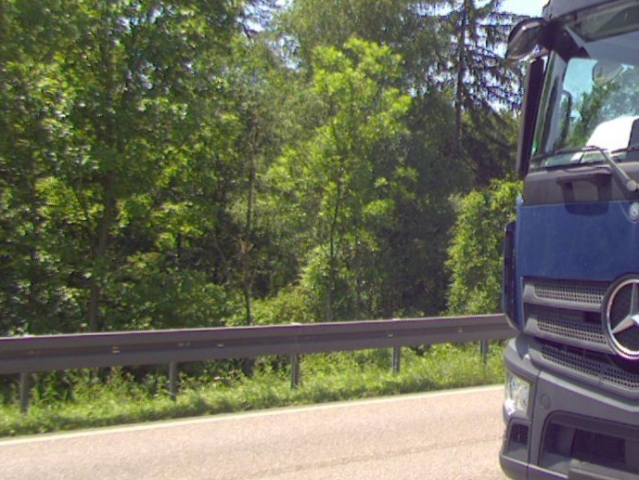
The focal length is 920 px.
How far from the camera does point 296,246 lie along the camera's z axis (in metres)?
33.1

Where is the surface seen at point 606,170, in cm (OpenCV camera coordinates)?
(136, -32, 423)

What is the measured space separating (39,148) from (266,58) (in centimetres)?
1767

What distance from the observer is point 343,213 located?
25.7 meters

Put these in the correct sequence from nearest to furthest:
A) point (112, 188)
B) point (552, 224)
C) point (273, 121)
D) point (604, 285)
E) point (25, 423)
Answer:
point (604, 285)
point (552, 224)
point (25, 423)
point (112, 188)
point (273, 121)

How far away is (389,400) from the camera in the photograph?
9392 mm

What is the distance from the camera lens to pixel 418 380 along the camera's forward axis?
406 inches

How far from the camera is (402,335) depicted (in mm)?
10388

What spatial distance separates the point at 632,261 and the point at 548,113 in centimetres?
128

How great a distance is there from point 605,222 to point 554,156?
2.01ft

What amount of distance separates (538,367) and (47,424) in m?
5.03

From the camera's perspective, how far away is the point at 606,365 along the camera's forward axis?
13.8 ft

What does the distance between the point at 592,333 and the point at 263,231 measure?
3253cm

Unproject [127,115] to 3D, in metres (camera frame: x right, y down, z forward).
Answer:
(-3.58, -2.30, 18.88)

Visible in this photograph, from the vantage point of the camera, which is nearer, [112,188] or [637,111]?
[637,111]

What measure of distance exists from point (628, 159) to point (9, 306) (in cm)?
1828

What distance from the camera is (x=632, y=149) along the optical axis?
13.8 feet

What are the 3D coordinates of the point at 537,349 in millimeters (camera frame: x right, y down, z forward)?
(1145, 557, 4723)

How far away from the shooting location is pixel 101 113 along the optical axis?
18.6 m

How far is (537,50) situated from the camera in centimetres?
484

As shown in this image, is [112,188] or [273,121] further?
[273,121]

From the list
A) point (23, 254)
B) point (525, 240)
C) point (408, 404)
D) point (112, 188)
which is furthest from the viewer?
point (23, 254)

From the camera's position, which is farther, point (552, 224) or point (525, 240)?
point (525, 240)
